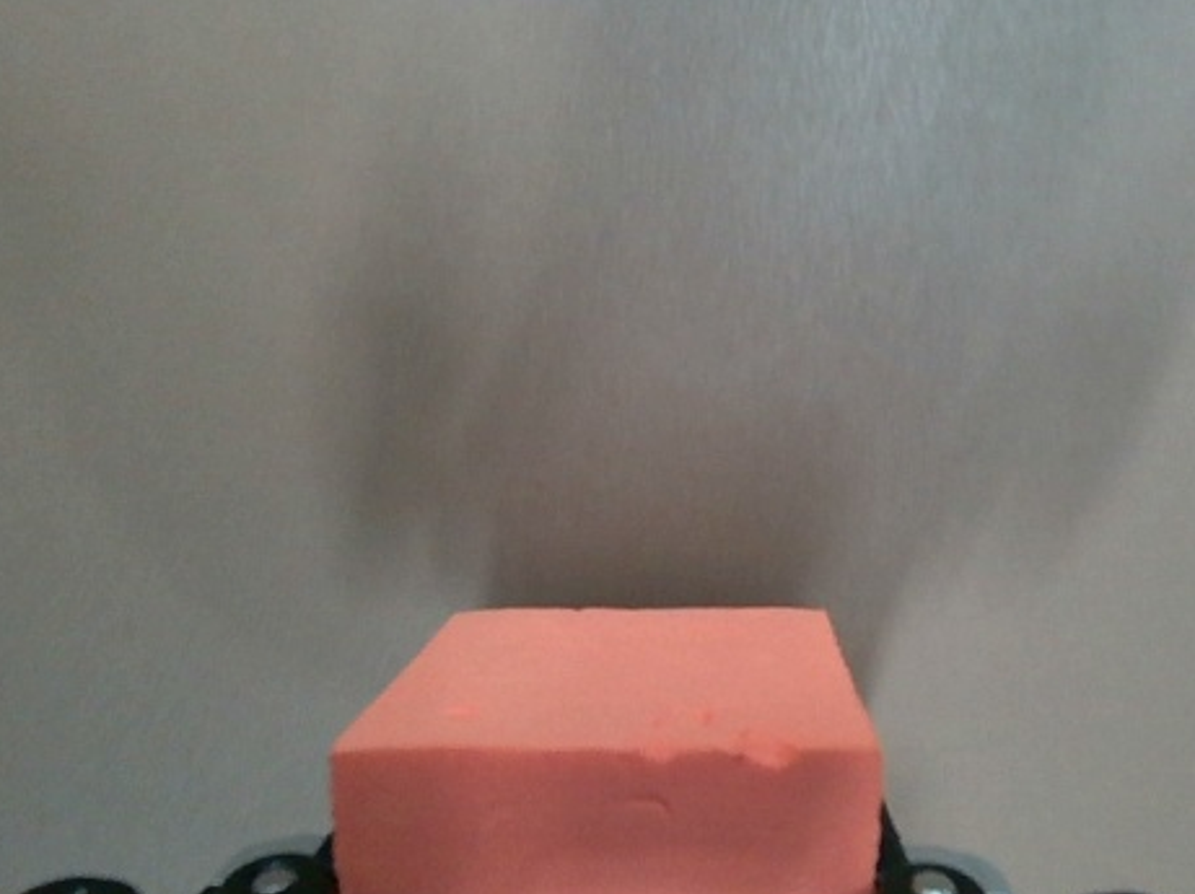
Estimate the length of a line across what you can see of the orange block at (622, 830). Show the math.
Actual size ≈ 6.1 cm
Opposite edges: (335, 830), (877, 830)
Size in the image = 877 - 335 = 542 px
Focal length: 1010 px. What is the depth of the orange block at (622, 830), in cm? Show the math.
Depth = focal length × actual size / size in the image = 1010 × 6.1 / 542 = 11.4 cm
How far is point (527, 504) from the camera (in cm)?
18.1
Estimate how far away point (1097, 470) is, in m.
0.18
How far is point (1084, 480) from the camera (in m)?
0.18
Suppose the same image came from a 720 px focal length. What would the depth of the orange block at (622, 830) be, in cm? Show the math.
Depth = focal length × actual size / size in the image = 720 × 6.1 / 542 = 8.1 cm
